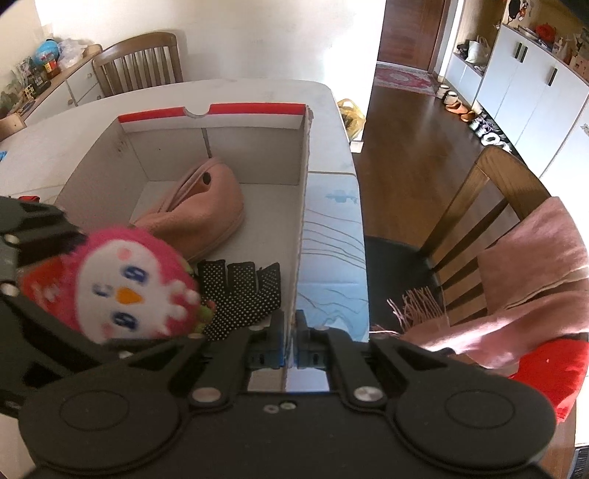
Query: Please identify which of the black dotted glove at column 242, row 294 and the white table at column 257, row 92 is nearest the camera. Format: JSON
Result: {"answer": "black dotted glove"}
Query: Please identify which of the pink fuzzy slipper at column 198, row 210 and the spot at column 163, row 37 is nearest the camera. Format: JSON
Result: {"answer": "pink fuzzy slipper at column 198, row 210"}
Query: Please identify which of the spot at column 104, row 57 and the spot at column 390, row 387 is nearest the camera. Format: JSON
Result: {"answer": "spot at column 390, row 387"}
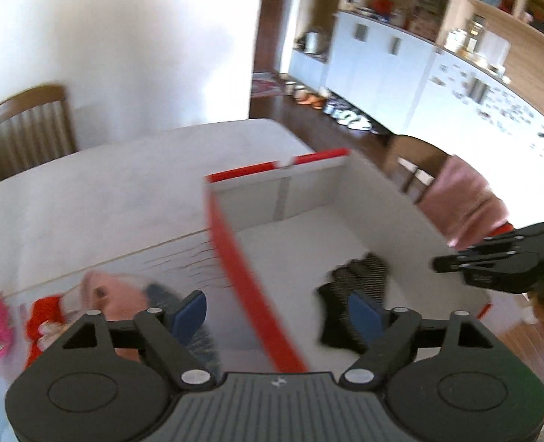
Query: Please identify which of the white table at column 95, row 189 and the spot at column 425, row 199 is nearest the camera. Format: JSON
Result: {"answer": "white table at column 95, row 189"}
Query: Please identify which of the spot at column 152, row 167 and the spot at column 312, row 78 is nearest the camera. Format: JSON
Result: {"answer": "spot at column 152, row 167"}
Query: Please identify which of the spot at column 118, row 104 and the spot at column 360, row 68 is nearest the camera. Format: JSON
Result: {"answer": "spot at column 118, row 104"}
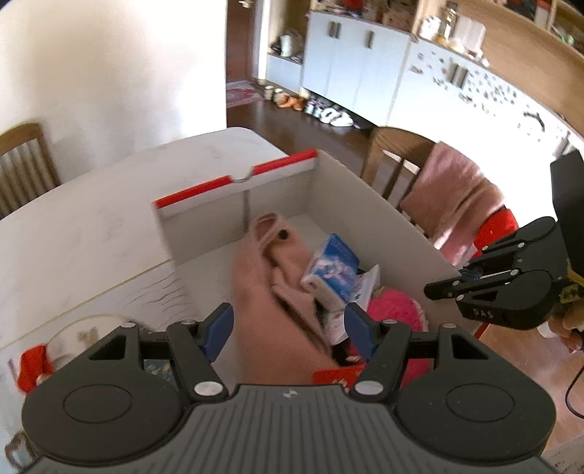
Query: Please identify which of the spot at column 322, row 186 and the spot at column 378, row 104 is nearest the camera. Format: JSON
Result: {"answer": "spot at column 322, row 186"}
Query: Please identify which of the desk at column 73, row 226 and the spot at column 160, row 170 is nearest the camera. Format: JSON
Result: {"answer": "desk at column 73, row 226"}
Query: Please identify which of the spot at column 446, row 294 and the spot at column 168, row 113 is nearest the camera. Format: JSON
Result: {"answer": "spot at column 446, row 294"}
